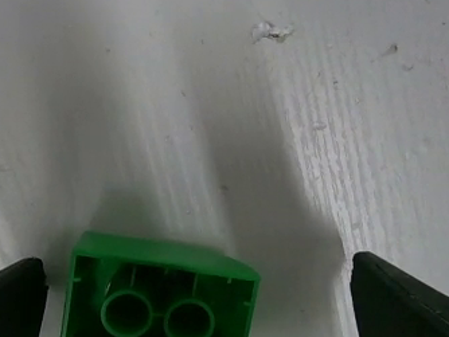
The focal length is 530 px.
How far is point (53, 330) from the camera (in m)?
0.157
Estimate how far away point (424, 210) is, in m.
0.159
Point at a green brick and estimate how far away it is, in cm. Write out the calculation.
Location: (155, 309)
Opposite edges: (66, 297), (250, 321)
Apparent size = √((250 - 66)² + (321 - 297)²) = 186 px
Actual size ≈ 4.7 cm
Distance from the camera = focal length · actual size / apparent size = 530 · 4.7 / 186 = 13.4 cm
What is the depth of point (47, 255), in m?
0.152
